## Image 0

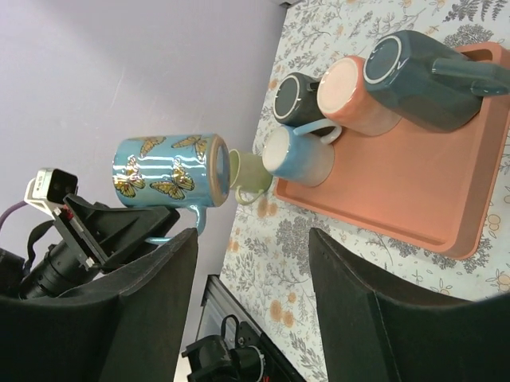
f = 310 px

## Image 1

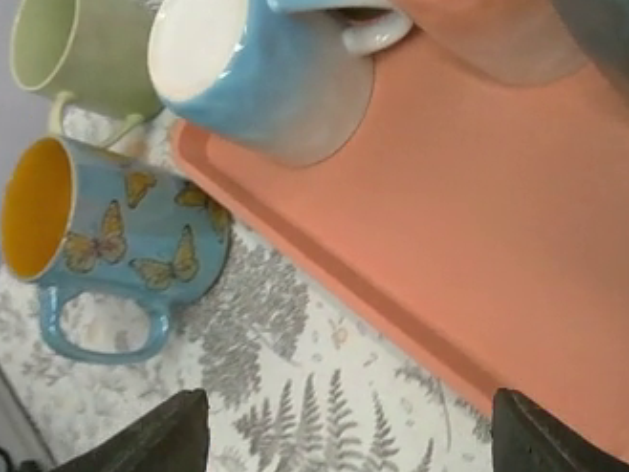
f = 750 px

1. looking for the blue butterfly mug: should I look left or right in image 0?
left
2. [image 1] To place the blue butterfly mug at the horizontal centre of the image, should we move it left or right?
right
